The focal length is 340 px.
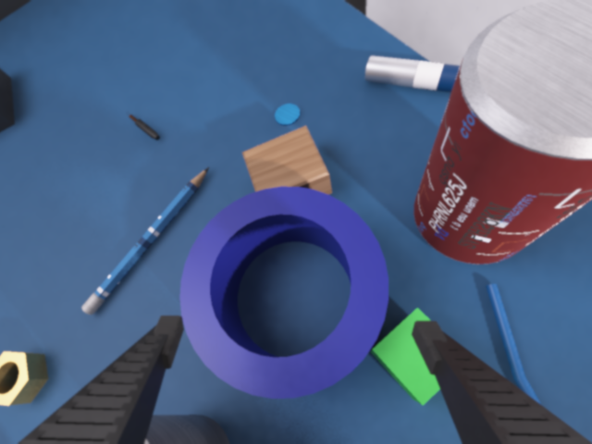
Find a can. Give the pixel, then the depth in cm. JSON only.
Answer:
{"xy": [540, 124], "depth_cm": 10.8}

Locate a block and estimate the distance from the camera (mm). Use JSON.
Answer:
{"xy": [288, 163], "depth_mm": 228}

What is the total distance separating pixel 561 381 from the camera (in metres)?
0.185

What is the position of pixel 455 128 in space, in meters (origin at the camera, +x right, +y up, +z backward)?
(0.060, 0.036, -0.134)

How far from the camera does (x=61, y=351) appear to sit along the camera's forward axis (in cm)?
23.4

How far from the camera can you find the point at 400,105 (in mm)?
266

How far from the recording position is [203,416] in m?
0.199

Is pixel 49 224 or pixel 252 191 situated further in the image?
pixel 49 224

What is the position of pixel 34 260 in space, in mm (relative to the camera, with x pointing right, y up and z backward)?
(-220, -32, -269)

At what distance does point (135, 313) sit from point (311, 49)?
0.263 m

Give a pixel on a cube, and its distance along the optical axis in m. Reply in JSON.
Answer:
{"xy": [407, 360], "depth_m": 0.171}

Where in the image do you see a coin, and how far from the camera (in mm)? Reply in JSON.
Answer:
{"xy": [287, 114], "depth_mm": 279}

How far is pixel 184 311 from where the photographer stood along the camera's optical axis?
18.1cm

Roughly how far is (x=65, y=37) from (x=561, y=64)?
47.9 cm

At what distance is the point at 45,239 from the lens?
0.275m

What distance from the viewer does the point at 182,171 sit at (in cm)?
27.7

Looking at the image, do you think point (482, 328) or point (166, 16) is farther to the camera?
point (166, 16)

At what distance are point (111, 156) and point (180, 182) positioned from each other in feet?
0.270

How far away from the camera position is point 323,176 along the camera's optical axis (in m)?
0.221

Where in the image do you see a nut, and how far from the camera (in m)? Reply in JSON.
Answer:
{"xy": [8, 375], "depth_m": 0.226}

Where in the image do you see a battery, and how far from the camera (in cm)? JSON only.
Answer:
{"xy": [412, 73], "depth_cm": 25.6}

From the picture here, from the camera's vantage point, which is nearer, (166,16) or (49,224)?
(49,224)

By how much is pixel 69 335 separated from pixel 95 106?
0.728 feet
